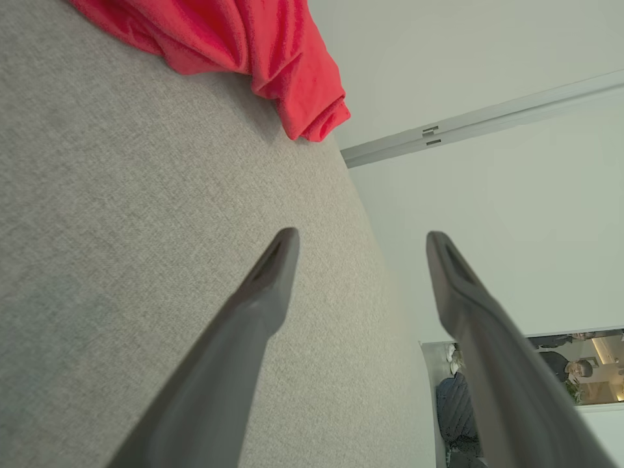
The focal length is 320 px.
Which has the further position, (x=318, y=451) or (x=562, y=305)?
(x=562, y=305)

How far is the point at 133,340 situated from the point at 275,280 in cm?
8.8

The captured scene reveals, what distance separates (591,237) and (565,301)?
11.41 inches

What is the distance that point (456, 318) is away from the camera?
7.6 cm

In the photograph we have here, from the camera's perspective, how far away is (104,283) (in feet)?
0.425

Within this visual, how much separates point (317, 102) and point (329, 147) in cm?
11.0

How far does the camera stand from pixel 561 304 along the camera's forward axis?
3.134 feet

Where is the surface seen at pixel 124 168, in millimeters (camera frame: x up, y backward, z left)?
(28, -141, 79)

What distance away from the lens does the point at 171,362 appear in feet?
0.488

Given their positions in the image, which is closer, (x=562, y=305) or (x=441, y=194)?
(x=441, y=194)

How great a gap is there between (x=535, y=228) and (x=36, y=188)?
97.1 cm

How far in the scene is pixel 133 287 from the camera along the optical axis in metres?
0.139

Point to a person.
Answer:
(572, 371)

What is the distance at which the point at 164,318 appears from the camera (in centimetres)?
14.9

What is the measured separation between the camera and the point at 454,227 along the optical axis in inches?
33.61

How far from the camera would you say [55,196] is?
0.119m

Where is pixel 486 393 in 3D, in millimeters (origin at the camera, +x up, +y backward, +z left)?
(-33, -62, -36)
